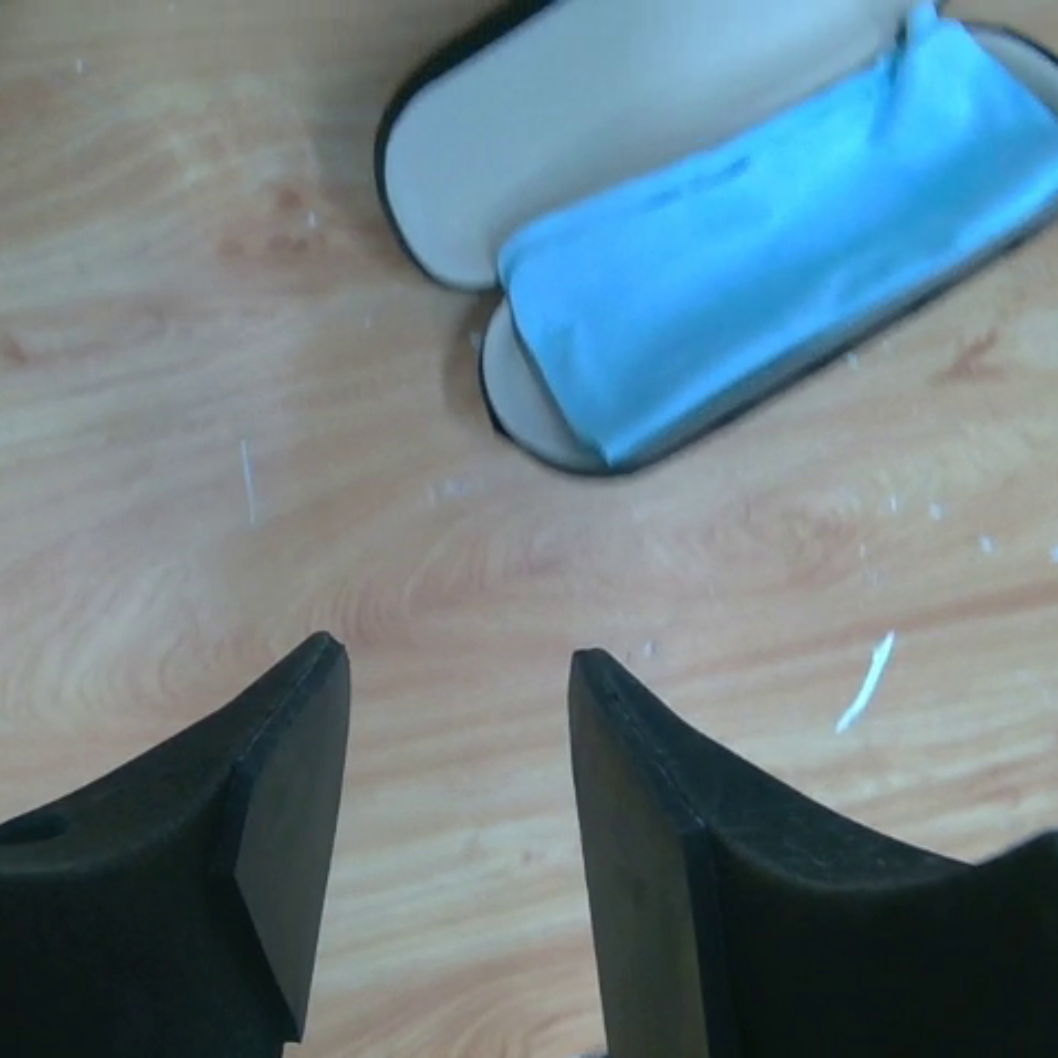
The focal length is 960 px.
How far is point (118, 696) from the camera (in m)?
0.263
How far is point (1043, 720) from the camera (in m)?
0.308
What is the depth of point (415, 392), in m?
0.254
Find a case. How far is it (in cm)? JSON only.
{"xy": [724, 175], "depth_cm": 23.6}
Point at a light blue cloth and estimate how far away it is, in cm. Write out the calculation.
Position in the image: (718, 264)
Endpoints: (538, 369), (1032, 96)
Size in the image = sqrt((1032 - 538)**2 + (369 - 96)**2) = 564 px
Actual size ~ 13.6 cm
Depth = focal length * actual size / size in the image = 960 * 13.6 / 564 = 23.1 cm
